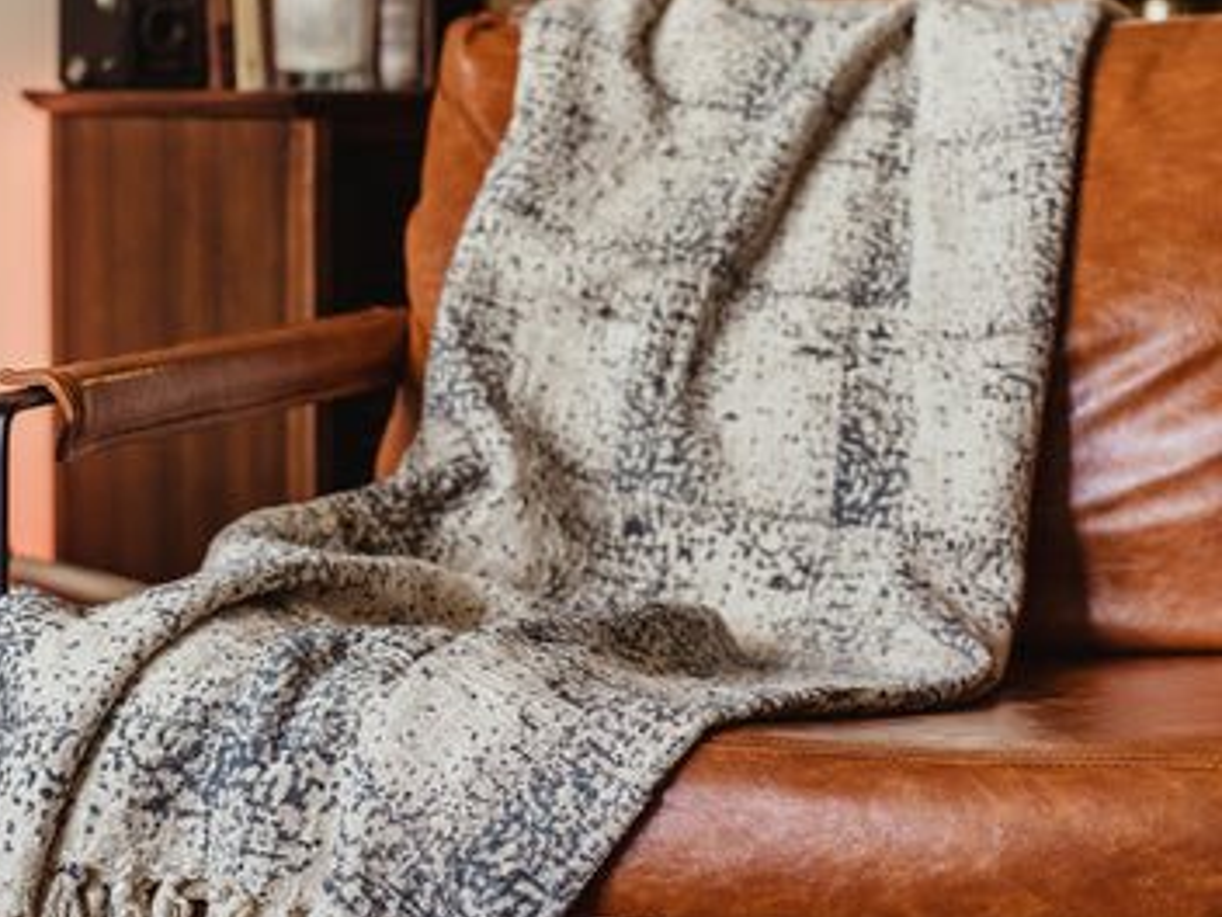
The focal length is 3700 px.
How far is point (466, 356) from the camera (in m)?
2.72
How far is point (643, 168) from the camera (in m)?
2.78
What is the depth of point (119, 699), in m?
2.29
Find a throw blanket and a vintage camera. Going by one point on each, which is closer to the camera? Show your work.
Throw blanket: at (553, 543), depth ≈ 267.4 cm
Vintage camera: at (133, 26), depth ≈ 322.1 cm
Depths: 267.4 < 322.1
Closer: throw blanket
